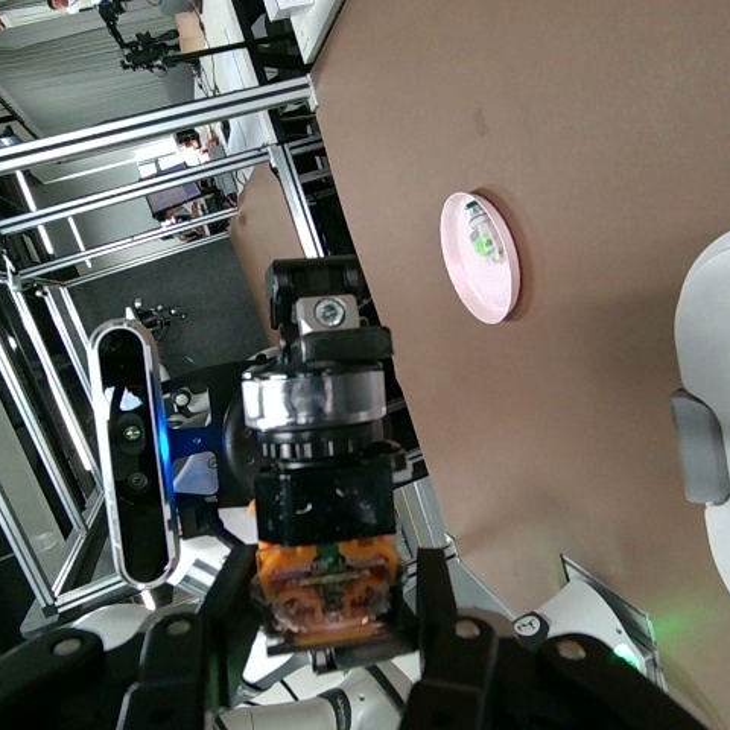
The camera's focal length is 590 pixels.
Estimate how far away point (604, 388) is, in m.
0.667
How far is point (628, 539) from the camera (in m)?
0.730
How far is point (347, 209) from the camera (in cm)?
135.9
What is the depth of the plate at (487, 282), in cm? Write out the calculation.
Real size ≈ 18.4 cm
Edges: (461, 191), (499, 321)
Size in pixels = √((499 − 461)² + (321 − 191)²) = 135 px
Distance = focal length × real size / size in pixels = 590 × 18.4 / 135 = 80.4 cm
